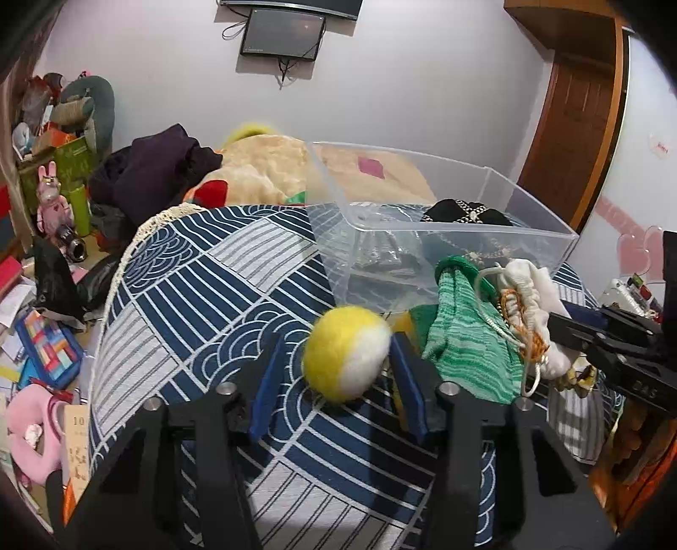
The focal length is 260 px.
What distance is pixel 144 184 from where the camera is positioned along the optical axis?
1.350ft

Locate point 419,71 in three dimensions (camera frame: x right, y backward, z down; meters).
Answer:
(0.495, -1.188, -1.246)

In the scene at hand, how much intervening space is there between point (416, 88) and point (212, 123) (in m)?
1.234

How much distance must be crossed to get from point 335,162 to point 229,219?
0.122 m

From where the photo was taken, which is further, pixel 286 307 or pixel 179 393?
pixel 286 307

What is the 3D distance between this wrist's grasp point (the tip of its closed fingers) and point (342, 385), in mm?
30

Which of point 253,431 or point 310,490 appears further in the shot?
point 310,490

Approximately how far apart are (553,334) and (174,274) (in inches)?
10.82

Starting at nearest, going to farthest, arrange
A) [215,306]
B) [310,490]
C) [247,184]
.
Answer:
[310,490], [215,306], [247,184]

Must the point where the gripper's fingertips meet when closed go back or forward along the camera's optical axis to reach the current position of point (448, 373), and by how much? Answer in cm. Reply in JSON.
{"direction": "back", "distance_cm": 2.8}

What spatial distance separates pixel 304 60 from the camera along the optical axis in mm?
1008

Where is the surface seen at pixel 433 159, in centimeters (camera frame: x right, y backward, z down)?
(11.1, -26.9, -13.3)

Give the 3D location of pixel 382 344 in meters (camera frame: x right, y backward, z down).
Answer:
(0.019, -0.109, 0.031)

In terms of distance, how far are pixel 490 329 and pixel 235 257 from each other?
0.609ft

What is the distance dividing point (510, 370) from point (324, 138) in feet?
5.059

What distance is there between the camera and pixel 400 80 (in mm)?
1221

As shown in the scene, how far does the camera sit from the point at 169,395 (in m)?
0.107

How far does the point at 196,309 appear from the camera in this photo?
15.4 cm

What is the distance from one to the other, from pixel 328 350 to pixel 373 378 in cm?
2.5

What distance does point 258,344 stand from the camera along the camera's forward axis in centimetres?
14.3

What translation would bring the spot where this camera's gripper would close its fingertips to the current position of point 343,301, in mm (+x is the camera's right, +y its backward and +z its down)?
(3, -27, -18)

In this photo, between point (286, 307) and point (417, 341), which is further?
point (286, 307)

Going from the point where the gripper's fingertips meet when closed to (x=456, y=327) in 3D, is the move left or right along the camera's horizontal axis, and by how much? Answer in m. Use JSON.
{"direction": "right", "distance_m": 0.057}

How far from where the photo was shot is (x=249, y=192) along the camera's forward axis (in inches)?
20.73

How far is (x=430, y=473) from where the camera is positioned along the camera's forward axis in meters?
0.097

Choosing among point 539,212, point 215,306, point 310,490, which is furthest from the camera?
point 539,212

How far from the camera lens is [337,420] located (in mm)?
117
